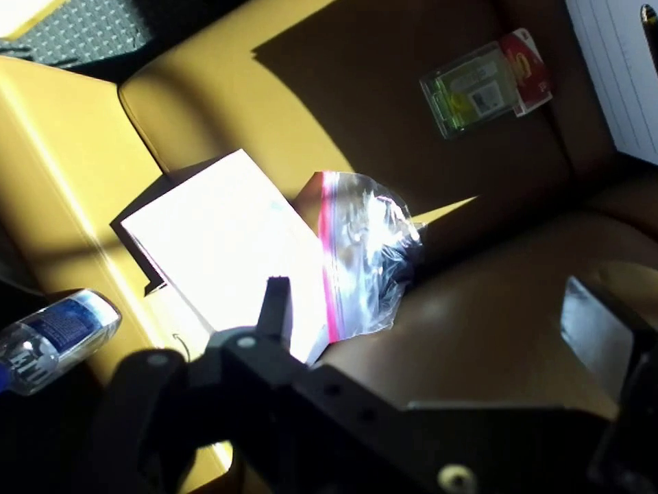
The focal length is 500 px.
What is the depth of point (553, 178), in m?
0.80
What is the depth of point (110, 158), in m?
0.69
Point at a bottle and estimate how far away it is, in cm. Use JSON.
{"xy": [61, 336], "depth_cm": 49.4}
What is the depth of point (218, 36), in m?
0.75
